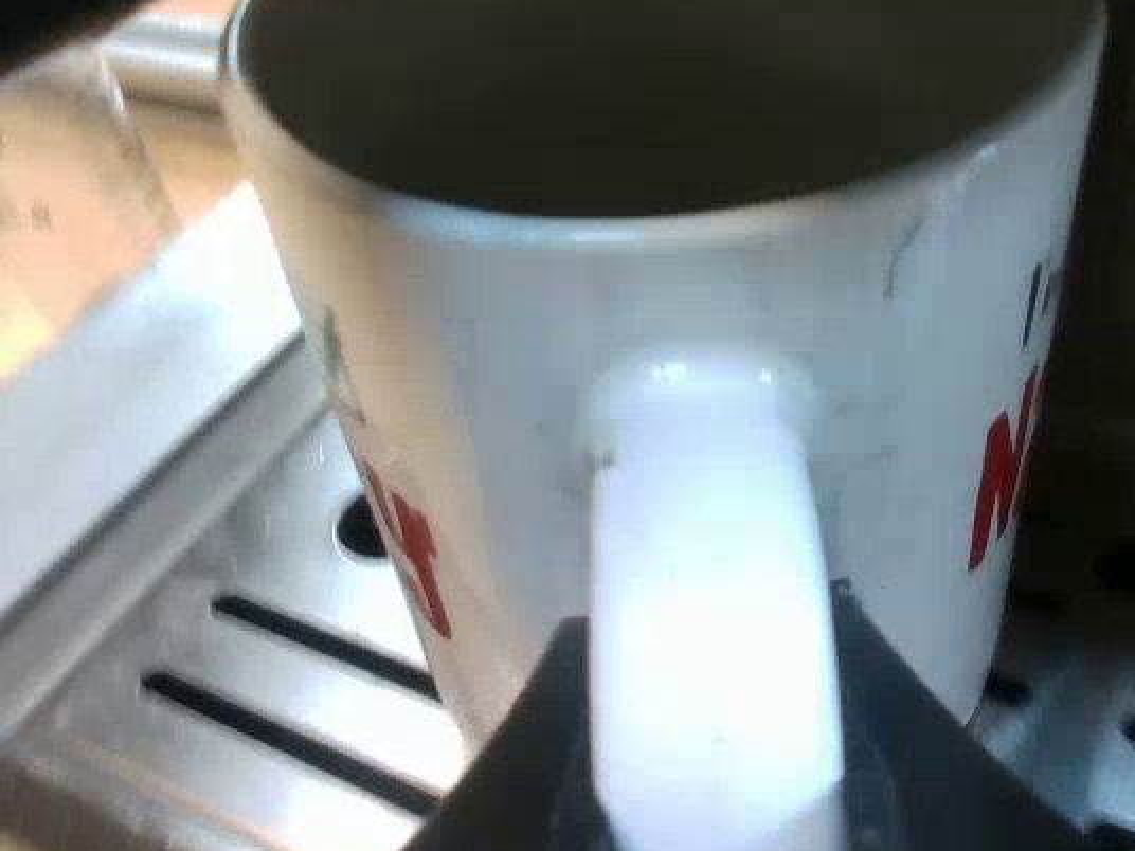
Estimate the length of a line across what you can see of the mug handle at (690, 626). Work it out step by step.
Actual size ≈ 1.6 cm
Endpoints: (592, 631), (831, 619)
Apparent size = √((831 − 592)² + (631 − 619)²) = 239 px
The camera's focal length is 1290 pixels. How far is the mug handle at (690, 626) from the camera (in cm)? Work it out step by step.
Depth = focal length × actual size ÷ apparent size = 1290 × 1.6 ÷ 239 = 8.6 cm
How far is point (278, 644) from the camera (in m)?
0.20
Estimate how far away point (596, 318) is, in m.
0.10
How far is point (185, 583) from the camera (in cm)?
21.0
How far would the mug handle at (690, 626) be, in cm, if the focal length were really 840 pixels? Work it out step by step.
Depth = focal length × actual size ÷ apparent size = 840 × 1.6 ÷ 239 = 5.6 cm
